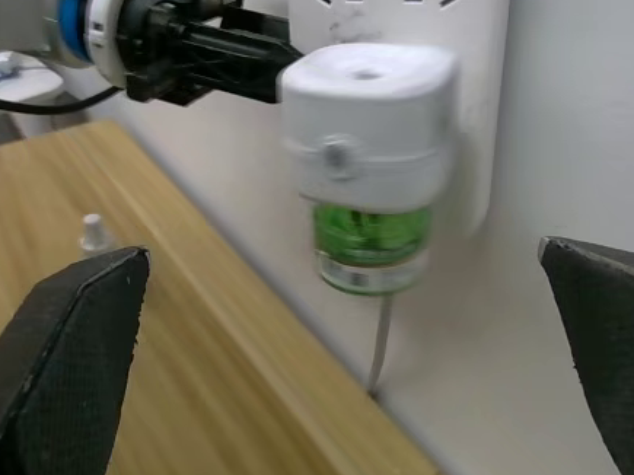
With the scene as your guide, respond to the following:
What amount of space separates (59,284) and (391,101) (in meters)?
0.120

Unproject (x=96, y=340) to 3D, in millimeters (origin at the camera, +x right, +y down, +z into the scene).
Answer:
(-30, 14, 78)

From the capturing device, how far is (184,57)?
0.818 feet

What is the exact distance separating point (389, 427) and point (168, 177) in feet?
1.331

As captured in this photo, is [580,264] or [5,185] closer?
[580,264]

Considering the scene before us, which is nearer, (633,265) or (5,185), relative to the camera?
(633,265)

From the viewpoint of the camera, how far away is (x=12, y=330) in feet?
0.231

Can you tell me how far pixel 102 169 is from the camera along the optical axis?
2.062 ft

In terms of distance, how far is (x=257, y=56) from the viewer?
0.771 ft

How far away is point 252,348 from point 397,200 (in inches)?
11.02

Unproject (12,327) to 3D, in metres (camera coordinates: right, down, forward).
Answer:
(-0.038, 0.011, 0.071)

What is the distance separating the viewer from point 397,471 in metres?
0.377

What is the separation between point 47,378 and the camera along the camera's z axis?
65mm

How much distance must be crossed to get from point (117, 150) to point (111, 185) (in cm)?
7.7

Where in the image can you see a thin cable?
(379, 341)

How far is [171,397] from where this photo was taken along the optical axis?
1.344ft

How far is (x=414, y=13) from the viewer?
207 mm

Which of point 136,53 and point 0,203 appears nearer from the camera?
point 136,53
